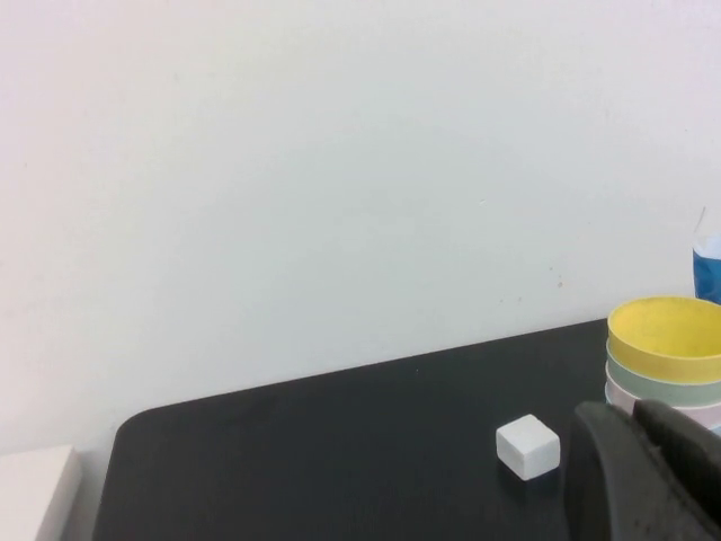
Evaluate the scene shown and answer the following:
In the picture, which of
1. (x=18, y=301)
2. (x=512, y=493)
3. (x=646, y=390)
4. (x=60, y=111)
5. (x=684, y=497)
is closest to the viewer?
(x=684, y=497)

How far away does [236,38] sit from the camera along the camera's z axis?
22.89 inches

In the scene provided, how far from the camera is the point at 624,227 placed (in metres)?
0.73

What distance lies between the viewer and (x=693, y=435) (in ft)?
0.33

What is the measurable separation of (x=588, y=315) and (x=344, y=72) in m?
0.38

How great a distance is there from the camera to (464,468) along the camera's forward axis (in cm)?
55.8

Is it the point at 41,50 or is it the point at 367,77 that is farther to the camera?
the point at 367,77

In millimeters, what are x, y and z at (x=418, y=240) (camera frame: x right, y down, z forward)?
(56, -37, 689)

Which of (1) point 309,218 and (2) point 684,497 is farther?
(1) point 309,218

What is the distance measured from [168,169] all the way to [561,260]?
0.41 metres

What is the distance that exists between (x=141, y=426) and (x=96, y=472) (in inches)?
3.54

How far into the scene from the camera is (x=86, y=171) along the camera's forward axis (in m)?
0.60

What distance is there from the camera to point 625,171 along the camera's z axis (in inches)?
27.84

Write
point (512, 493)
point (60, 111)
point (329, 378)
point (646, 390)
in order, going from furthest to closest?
1. point (329, 378)
2. point (60, 111)
3. point (512, 493)
4. point (646, 390)

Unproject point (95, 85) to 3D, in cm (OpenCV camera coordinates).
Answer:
(-22.2, -16.0, 57.4)

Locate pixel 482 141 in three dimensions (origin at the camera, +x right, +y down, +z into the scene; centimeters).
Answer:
(11.5, -13.1, 66.2)

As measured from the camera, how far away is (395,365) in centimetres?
72.1

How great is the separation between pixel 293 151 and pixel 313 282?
0.436 ft

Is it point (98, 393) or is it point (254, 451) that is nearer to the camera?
point (254, 451)

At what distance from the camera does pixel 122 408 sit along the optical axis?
693mm

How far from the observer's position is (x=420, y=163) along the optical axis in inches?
25.89

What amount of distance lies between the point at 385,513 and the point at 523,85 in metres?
0.41

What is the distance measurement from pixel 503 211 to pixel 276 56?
269 mm
